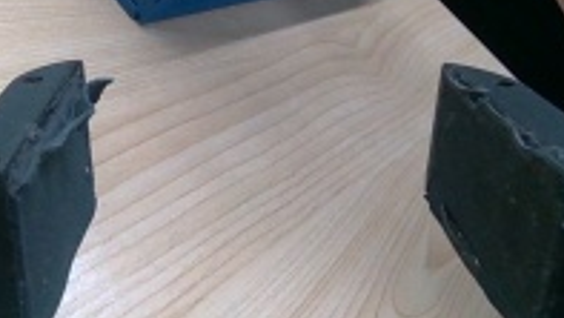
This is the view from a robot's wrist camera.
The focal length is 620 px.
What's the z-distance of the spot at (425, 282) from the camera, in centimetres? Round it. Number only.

31

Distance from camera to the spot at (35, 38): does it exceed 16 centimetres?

Yes.

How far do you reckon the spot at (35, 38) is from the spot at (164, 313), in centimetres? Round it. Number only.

13

